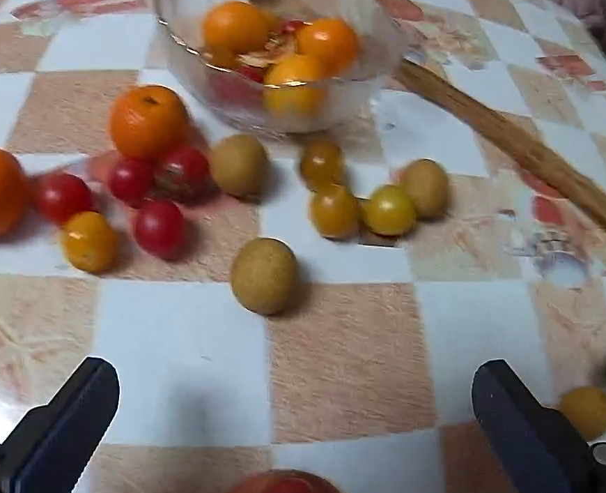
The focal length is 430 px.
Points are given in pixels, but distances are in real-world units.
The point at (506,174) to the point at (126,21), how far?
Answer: Best guess: 258 millimetres.
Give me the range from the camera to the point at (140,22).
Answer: The depth is 236 millimetres.
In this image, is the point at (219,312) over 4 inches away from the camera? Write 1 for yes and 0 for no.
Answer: 1
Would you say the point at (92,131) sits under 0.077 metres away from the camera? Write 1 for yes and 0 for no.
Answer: 0
